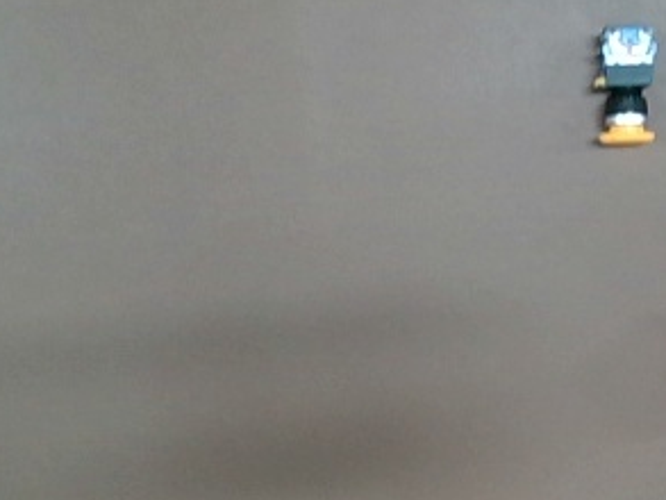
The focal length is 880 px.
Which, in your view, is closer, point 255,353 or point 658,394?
point 658,394

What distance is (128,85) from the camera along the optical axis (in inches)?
26.20

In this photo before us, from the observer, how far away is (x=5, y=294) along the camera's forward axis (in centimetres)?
70.0

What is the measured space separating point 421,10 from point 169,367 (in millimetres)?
321

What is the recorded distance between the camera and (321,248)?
2.152 feet

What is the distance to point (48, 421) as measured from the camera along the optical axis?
707 mm

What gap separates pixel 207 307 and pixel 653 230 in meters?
0.333

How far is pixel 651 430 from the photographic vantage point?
62.9 cm

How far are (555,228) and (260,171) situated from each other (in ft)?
0.713

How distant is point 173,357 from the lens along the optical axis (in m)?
0.684

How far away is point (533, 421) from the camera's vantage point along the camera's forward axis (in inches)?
25.34

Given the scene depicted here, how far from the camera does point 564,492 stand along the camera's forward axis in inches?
25.42

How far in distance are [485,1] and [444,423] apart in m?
0.309

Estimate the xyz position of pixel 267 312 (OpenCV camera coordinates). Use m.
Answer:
(-0.047, 0.047, 0.668)

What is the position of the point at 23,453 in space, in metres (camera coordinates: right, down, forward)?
(-0.234, 0.158, 0.713)

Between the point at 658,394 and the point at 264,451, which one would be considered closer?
the point at 658,394

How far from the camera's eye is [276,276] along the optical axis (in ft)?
2.178

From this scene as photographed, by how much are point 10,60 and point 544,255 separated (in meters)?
0.406

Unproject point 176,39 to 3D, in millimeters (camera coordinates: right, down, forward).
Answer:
(-107, -147, 656)

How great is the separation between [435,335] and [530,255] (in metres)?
0.092
